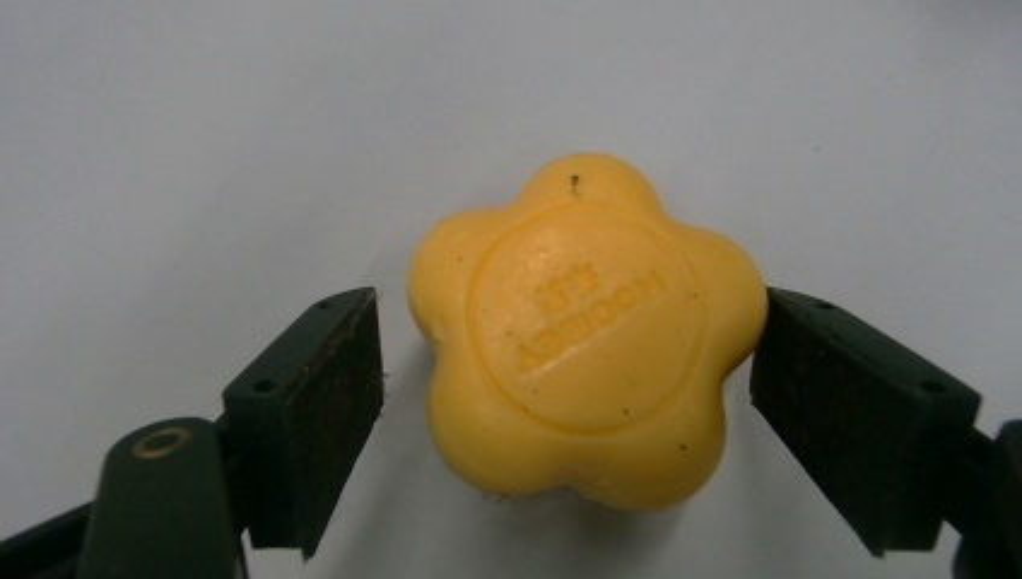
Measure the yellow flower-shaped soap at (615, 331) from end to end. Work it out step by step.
Real span ≈ 5.8 cm
Edge pixels: (413, 307), (751, 348)
Apparent span = √((751 − 413)² + (348 − 307)²) = 340 px
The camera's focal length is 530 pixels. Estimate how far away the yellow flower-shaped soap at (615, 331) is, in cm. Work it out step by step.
Distance = focal length × real span ÷ apparent span = 530 × 5.8 ÷ 340 = 9.0 cm
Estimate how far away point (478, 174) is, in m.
0.132
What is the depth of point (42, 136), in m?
0.144
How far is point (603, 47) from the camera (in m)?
0.140
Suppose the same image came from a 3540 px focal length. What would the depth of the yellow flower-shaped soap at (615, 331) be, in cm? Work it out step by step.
Distance = focal length × real span ÷ apparent span = 3540 × 5.8 ÷ 340 = 60.4 cm
